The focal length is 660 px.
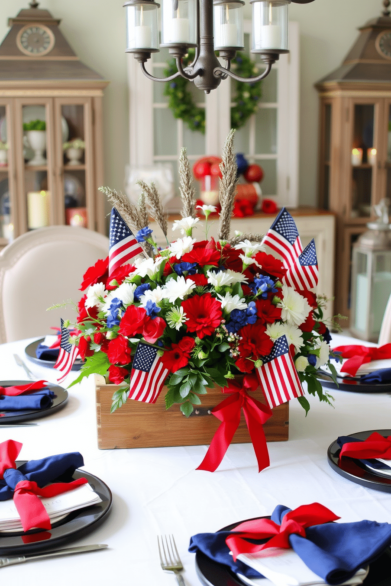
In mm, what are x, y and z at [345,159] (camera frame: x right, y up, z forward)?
(929, 828, 4069)

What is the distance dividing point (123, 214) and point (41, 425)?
0.45 metres

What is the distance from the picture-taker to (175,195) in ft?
13.2

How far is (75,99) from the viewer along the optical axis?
3.61 m

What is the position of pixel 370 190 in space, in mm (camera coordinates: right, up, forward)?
(1109, 652, 4175)

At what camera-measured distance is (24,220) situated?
367 centimetres

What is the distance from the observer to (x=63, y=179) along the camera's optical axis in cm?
366

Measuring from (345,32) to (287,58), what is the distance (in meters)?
0.53

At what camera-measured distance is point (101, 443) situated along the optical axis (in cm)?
118

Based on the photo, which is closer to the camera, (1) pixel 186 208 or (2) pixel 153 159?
(1) pixel 186 208

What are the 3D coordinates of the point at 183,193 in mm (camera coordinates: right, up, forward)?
(-23, 197, 1301)

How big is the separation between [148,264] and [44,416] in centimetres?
42

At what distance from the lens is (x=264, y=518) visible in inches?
34.3

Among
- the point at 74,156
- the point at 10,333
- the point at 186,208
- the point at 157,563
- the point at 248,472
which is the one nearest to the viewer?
the point at 157,563

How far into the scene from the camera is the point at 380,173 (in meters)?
4.14

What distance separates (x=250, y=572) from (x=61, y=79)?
326cm

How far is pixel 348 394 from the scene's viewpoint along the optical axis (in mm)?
1481

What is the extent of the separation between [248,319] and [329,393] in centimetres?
49

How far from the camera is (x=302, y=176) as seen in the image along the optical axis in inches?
172

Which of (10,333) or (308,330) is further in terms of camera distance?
(10,333)

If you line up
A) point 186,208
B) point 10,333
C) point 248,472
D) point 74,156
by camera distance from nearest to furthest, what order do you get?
1. point 248,472
2. point 186,208
3. point 10,333
4. point 74,156

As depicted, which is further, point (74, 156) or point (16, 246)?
point (74, 156)

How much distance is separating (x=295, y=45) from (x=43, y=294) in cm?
262
